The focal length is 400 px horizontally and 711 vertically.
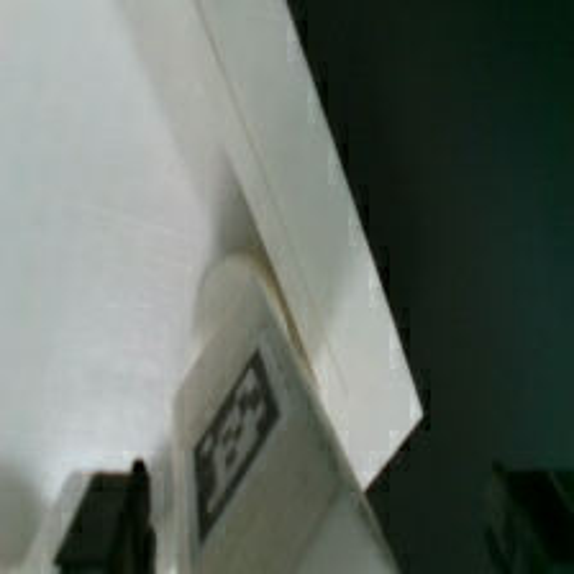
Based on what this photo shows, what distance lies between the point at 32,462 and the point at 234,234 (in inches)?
3.39

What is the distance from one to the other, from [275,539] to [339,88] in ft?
0.34

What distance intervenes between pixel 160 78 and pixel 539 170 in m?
0.15

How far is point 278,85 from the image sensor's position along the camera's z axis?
0.373 feet

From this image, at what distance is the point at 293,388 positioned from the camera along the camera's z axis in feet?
0.26

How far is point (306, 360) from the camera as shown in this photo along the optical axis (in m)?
0.13

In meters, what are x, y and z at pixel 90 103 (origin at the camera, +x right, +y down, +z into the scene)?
(-0.064, -0.032, 0.131)

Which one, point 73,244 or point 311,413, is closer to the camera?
point 311,413

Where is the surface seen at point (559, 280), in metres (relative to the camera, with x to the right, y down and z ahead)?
(0.115, 0.000, 0.173)

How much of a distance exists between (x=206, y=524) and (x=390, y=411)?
0.255ft

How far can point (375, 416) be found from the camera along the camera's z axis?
13.6cm

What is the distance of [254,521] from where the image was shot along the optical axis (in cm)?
6.8

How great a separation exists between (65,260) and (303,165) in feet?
0.27

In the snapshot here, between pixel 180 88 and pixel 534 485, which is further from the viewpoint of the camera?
pixel 180 88

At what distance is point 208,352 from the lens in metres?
0.11

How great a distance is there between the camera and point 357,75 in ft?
0.48

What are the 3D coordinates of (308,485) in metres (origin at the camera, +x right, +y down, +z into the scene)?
(0.003, 0.018, 0.063)

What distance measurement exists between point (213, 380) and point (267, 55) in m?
0.05

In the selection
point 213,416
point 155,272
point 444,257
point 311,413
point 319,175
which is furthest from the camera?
point 444,257

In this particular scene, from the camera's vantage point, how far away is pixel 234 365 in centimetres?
9.8

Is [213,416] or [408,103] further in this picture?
[408,103]

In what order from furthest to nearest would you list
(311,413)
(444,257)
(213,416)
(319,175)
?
(444,257) > (319,175) > (213,416) > (311,413)

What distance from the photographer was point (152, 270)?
142mm
